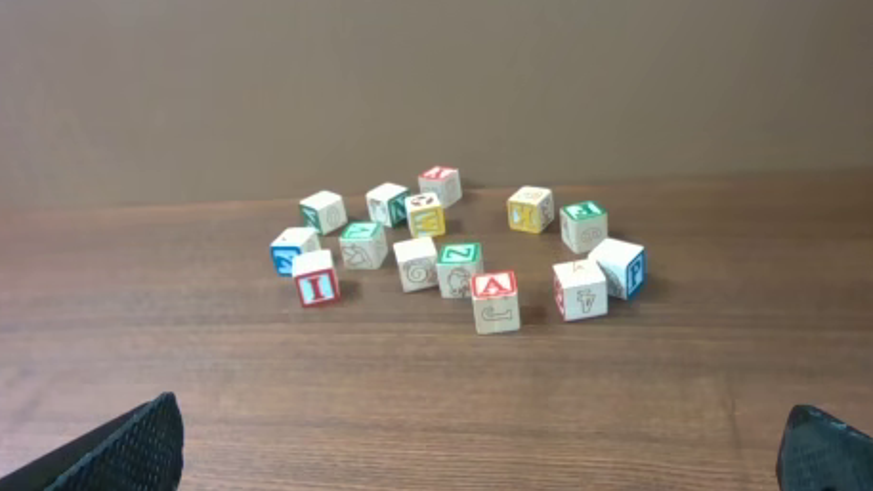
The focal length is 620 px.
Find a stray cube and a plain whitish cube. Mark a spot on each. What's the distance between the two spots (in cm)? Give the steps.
Stray cube: pixel (417, 249), depth ≈ 48.0 cm
Plain whitish cube: pixel (577, 276), depth ≈ 41.9 cm
Offset in the image plane ≈ 11.5 cm
Depth offset = 48.0 − 41.9 = 6.1 cm
Straight-line distance = √(offset in the image plane² + depth offset²) = √(11.5² + 6.1²) = 13.0 cm
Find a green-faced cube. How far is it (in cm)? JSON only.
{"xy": [583, 216], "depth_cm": 49.7}
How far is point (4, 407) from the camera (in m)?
0.41
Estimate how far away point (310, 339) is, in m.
0.44
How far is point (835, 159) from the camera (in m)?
0.59
